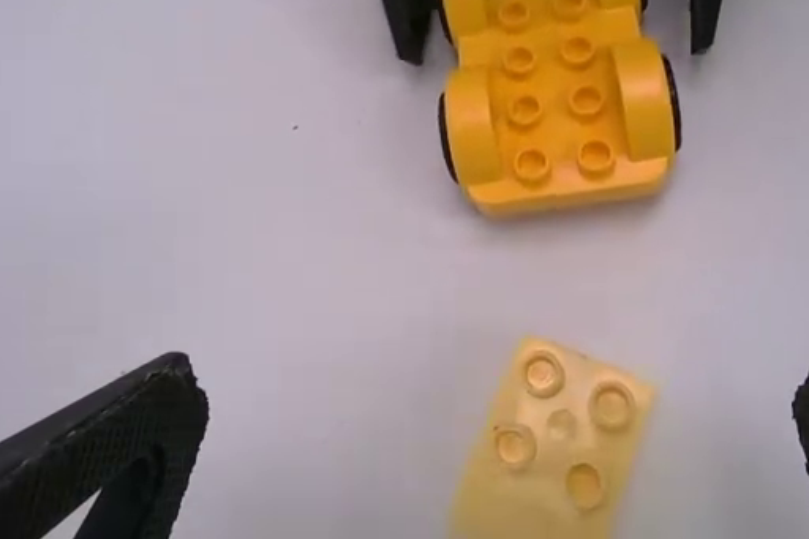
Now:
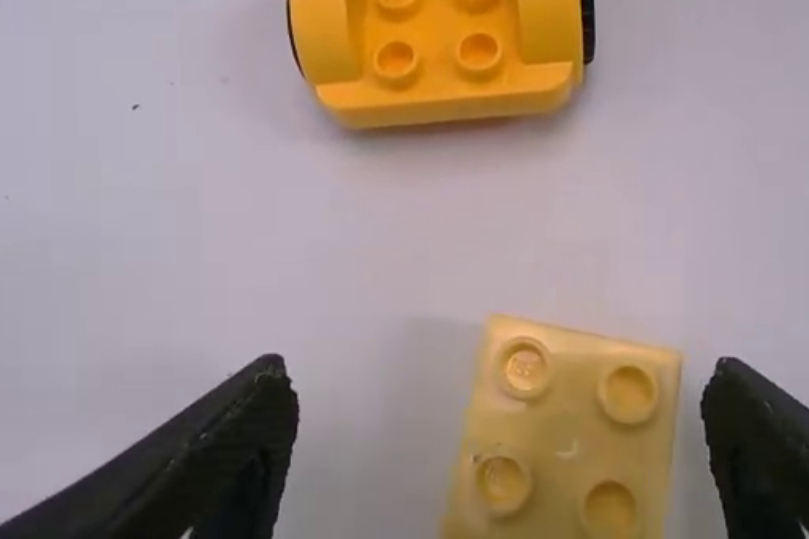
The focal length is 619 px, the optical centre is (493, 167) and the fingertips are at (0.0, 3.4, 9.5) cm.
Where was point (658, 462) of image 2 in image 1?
[625, 457]
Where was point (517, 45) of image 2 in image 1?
[624, 147]
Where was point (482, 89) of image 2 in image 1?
[599, 184]
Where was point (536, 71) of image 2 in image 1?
[639, 167]
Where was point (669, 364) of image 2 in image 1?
[646, 388]
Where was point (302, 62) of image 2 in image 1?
[457, 168]
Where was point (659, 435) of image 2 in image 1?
[630, 438]
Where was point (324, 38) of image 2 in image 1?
[476, 150]
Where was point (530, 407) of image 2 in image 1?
[539, 401]
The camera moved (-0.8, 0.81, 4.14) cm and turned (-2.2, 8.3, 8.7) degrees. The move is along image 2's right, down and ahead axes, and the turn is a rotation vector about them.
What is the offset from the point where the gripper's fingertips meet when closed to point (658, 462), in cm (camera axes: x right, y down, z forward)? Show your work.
Match in image 1: (625, 457)
Lens distortion: small
With the camera's turn undone = (625, 457) rotated by (2.2, -8.3, -8.7) degrees = (571, 406)
Shift in x = 571 - 658 = -87 px
Pixels from centre = 571 - 493 = 78 px
Depth = (focal length * move right - pixels from centre * move ahead) / shift = (619 * (-0.8) - 78 * 4.14) / (-87) = (-495.2 - 322.92) / (-87) = -818.12 / (-87) = 9.4 cm
Right of the camera = (x - centre x) * depth / focal length = (658 - 493) * 9.4 / 619 = 2.5 cm
Down from the camera = (y - centre y) * depth / focal length = (462 - 167) * 9.4 / 619 = 4.5 cm
Offset = (right, down, depth) - fingertips = (2.5, 4.5, 9.4) - (0.0, 3.4, 9.5) = (2.5, 1.1, -0.1) cm
Between the fingers? maybe
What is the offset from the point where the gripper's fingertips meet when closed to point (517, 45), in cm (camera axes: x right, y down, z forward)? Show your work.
Match in image 1: (624, 147)
Lens distortion: small
With the camera's turn undone = (624, 147) rotated by (2.2, -8.3, -8.7) degrees = (527, 111)
Shift in y = 111 - 45 = 66 px
Pixels from centre = 111 - 167 = -56 px
Depth = (focal length * move down - pixels from centre * move ahead) / shift = (619 * 0.81 - (-56) * 4.14) / 66 = (501.39 - (-231.84)) / 66 = 733.23 / 66 = 11.1 cm
Right of the camera = (x - centre x) * depth / focal length = (517 - 493) * 11.1 / 619 = 0.4 cm
Down from the camera = (y - centre y) * depth / focal length = (45 - 167) * 11.1 / 619 = -2.2 cm
Offset = (right, down, depth) - fingertips = (0.4, -2.2, 11.1) - (0.0, 3.4, 9.5) = (0.4, -5.6, 1.6) cm
Between the fingers? no
